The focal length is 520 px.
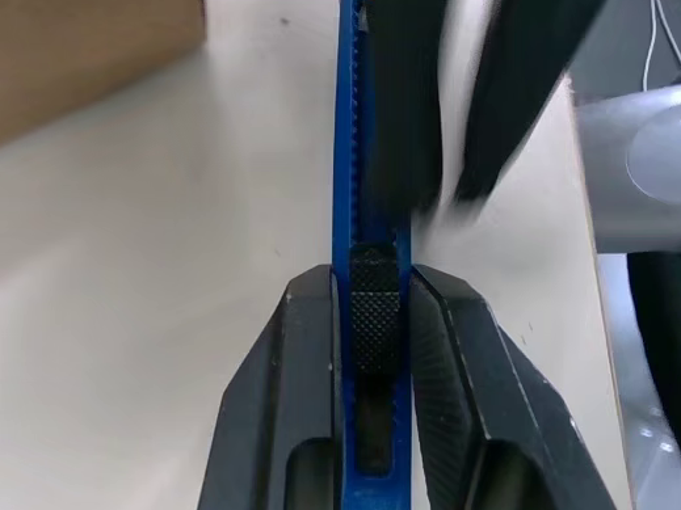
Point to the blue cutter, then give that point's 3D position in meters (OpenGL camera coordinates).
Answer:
(353, 130), at (0.003, 0.026, -0.107)

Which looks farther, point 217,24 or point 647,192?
point 647,192

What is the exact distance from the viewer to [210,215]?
0.117m

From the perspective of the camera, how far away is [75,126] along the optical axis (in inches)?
4.71

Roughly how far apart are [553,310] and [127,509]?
10.0cm

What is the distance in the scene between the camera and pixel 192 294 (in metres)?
0.112

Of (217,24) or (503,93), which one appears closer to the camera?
(503,93)

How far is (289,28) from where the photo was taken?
0.434 ft

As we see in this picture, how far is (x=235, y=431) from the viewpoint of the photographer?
0.062m

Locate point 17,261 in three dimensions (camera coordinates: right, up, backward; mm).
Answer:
(-72, -1, -113)

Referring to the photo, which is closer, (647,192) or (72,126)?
(72,126)

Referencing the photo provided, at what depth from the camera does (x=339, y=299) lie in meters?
0.093

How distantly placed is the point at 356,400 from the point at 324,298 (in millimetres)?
24

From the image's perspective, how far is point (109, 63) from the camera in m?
0.124

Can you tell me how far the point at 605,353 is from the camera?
116mm

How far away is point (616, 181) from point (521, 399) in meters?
0.270

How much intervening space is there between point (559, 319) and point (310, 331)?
7.2 centimetres

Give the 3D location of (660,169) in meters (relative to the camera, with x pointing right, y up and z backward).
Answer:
(0.171, 0.046, -0.277)
